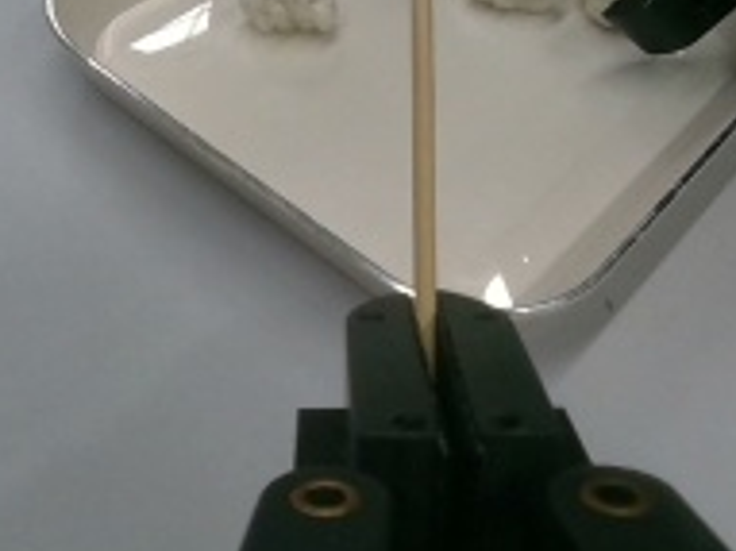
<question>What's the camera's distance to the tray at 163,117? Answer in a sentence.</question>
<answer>Looking through the camera, the tray at 163,117 is about 17.9 centimeters away.</answer>
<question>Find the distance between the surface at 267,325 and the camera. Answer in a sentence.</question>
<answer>From the lens, the surface at 267,325 is about 17.1 centimeters away.</answer>
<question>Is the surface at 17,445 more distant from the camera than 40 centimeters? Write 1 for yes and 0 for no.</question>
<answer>0</answer>
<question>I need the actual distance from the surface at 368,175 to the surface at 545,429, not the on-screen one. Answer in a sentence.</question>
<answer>The distance of the surface at 368,175 from the surface at 545,429 is about 12.8 centimeters.</answer>
